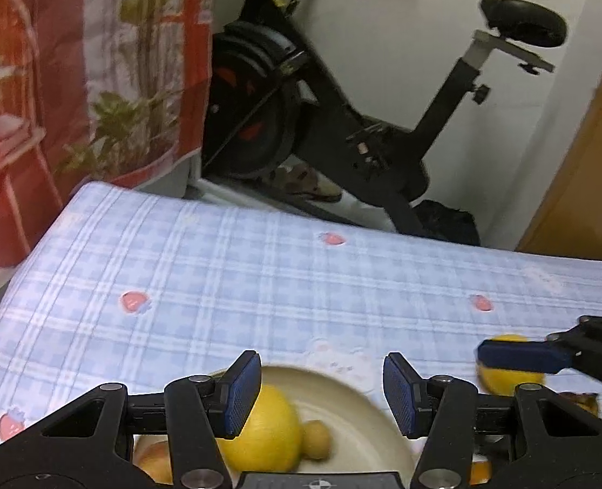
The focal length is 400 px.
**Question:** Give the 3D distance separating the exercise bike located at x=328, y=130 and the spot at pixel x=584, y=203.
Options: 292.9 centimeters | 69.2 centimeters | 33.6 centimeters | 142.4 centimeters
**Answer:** 69.2 centimeters

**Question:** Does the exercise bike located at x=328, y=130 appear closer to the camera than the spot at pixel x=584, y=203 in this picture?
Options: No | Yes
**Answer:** No

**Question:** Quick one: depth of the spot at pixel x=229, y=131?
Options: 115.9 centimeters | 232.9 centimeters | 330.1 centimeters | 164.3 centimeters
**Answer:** 115.9 centimeters

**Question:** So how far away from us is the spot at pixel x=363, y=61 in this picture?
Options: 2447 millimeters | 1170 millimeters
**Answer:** 1170 millimeters

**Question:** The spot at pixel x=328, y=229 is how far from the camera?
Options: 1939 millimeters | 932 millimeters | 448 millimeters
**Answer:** 448 millimeters

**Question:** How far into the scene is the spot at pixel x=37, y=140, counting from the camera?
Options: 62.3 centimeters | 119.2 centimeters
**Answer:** 62.3 centimeters

